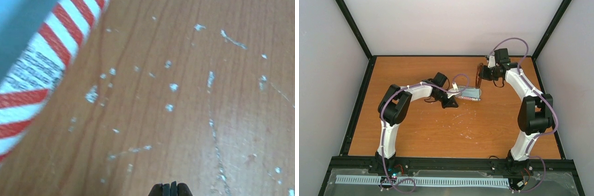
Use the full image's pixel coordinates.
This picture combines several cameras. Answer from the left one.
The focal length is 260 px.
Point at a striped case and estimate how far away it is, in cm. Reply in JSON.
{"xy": [36, 65], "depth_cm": 7.3}
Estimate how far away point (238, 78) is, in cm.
16.0
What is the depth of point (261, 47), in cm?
17.4
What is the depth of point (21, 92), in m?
0.070
